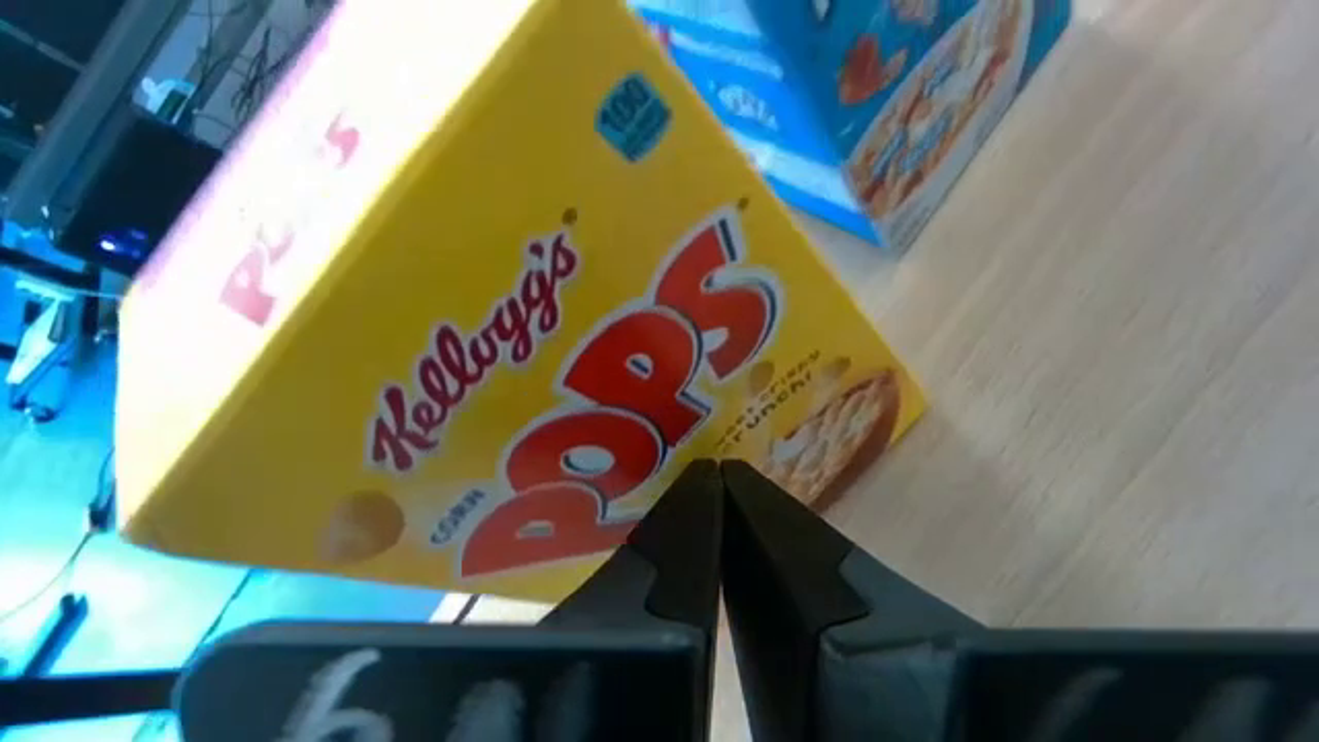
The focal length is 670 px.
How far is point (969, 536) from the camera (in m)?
0.135
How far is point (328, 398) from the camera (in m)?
0.066
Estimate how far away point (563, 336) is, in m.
0.077
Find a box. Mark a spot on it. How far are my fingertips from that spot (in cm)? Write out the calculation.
Where the fingertips would meet: pixel (725, 493), depth: about 11.0 cm
Box: pixel (487, 301), depth: about 6.9 cm
Ahead = object depth - fingertip depth = 6.9 - 11.0 = -4.1 cm
Right of the fingertips: about -2.8 cm
Down from the fingertips: about -2.7 cm
Straight-line distance = sqrt(ahead^2 + right^2 + down^2) = sqrt((-4.1)^2 + (-2.8)^2 + (-2.7)^2) = 5.7 cm
